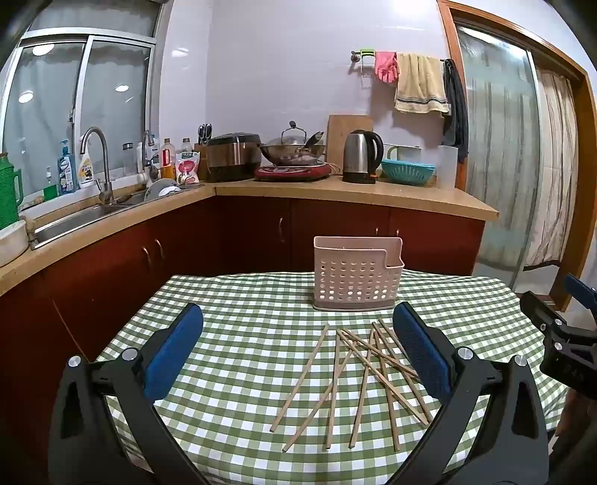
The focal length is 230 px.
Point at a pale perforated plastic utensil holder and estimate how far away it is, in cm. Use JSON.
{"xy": [357, 271], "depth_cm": 43.0}
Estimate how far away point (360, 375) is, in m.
0.311
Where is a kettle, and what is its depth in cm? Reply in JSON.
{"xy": [363, 147], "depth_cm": 87.6}
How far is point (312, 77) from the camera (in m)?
1.132
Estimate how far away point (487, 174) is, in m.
1.145
